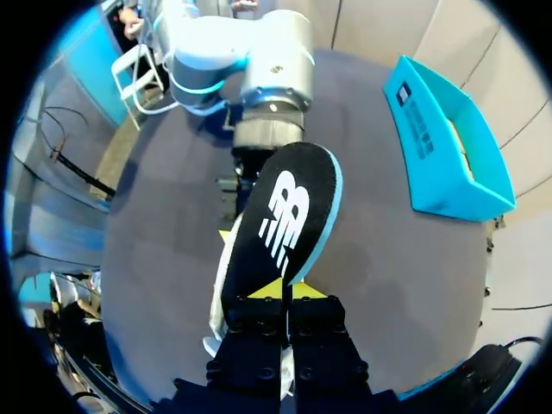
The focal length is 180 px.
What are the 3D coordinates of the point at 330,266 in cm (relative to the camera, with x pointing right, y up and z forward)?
(6.3, -8.0, 25.7)

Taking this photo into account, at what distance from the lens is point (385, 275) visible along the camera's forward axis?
9.97 inches

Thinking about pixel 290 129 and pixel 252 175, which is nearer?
pixel 290 129

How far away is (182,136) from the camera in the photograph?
0.316 m

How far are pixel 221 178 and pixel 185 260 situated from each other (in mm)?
150

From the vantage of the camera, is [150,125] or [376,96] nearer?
[150,125]

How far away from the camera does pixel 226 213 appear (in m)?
0.215

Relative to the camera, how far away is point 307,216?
9.9 centimetres

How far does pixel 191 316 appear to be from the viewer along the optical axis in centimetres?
22.6

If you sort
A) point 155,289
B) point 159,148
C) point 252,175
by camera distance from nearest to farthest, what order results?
1. point 252,175
2. point 155,289
3. point 159,148

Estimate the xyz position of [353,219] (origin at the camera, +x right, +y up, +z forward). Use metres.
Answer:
(0.103, -0.012, 0.278)

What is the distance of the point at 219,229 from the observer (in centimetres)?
22.0

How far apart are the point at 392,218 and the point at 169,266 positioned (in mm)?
390

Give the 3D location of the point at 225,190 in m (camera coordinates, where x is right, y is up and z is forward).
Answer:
(-0.078, 0.027, 0.215)

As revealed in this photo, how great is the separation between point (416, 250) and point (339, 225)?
0.160m

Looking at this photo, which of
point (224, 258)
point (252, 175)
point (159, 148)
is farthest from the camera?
point (159, 148)

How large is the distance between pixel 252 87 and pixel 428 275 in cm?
41.1

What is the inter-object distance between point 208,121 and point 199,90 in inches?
4.66

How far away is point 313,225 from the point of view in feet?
0.315

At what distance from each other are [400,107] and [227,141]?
0.393 m

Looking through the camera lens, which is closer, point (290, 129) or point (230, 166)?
point (290, 129)

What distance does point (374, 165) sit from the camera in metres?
0.308

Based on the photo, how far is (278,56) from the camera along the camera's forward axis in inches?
6.52
